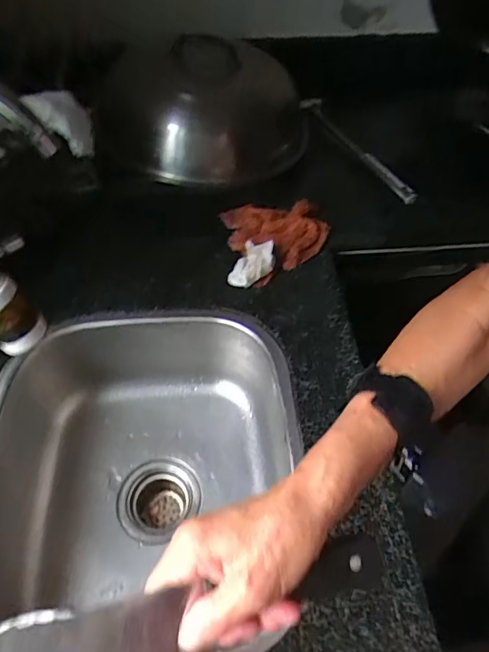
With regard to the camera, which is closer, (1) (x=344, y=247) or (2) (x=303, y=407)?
(2) (x=303, y=407)

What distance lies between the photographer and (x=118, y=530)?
627 millimetres

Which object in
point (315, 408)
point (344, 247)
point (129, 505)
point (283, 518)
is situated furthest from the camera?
point (344, 247)

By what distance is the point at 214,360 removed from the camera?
28.25 inches

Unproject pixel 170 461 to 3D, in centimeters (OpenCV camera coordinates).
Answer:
(-10.7, 19.6, 69.1)

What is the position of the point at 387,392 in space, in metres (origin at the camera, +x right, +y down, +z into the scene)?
(0.099, 0.046, 0.331)

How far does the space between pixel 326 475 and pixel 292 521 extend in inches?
1.38

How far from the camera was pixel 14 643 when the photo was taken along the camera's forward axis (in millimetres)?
273

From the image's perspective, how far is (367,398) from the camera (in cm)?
33.1

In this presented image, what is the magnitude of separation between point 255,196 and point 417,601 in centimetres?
59.1

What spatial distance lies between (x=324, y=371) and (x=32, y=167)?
0.487 metres

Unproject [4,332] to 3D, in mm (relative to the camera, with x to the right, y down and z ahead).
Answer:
(-199, 5, 397)

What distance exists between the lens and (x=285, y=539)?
27.2 cm

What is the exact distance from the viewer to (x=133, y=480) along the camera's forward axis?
0.671 metres

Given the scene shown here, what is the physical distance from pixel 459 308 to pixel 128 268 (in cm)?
50.9

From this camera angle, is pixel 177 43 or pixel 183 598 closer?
pixel 183 598

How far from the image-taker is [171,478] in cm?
68.5

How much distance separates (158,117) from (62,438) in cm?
47.0

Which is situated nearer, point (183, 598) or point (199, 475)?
point (183, 598)

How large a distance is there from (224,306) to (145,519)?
334 millimetres

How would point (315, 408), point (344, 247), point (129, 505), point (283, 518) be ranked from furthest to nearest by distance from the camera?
point (344, 247) > point (129, 505) > point (315, 408) > point (283, 518)

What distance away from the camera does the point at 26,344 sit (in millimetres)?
415

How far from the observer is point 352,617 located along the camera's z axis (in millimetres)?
424
